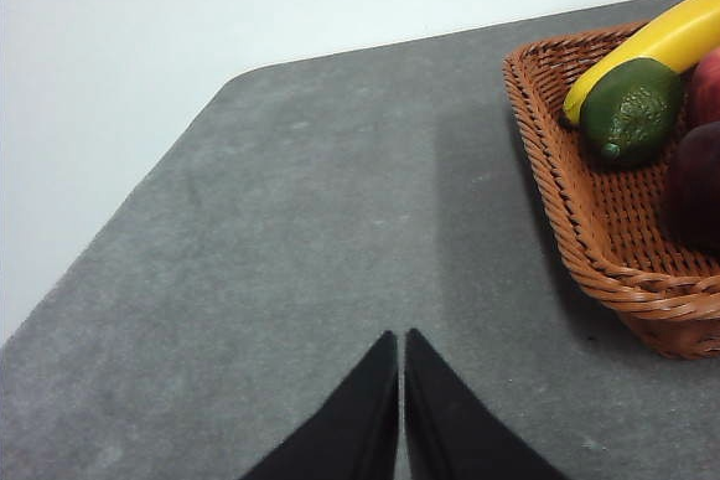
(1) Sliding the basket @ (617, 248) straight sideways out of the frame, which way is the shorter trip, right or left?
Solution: Right
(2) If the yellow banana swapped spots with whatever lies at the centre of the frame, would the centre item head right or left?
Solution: Right
